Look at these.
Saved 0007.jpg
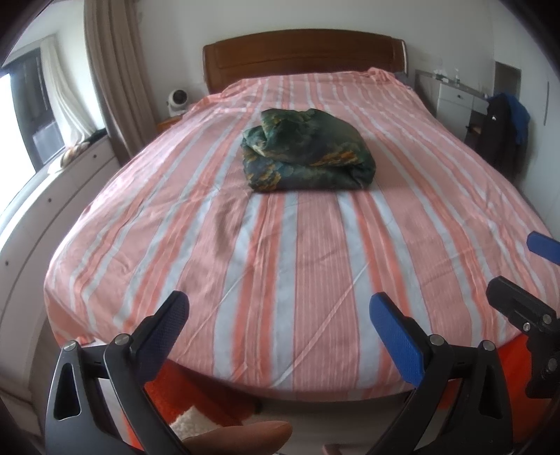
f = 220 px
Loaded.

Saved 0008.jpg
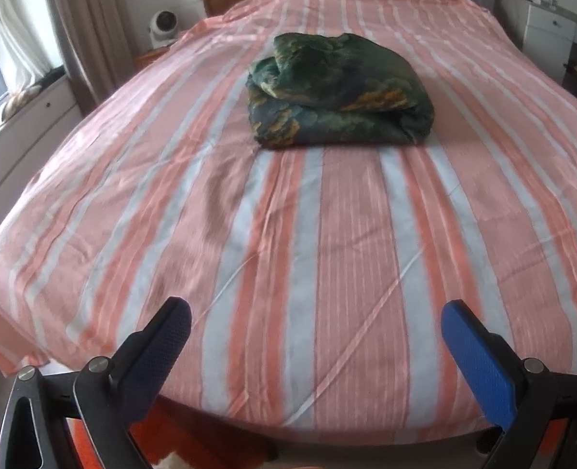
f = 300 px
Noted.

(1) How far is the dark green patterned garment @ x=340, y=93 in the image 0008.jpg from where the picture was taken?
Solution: 0.37 m.
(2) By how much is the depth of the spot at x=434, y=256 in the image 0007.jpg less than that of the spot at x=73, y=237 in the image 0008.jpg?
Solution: 0.08 m.
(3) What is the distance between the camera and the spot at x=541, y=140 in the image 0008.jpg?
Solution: 0.40 m.
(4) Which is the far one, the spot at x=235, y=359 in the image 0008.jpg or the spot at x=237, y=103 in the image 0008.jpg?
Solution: The spot at x=237, y=103 in the image 0008.jpg.
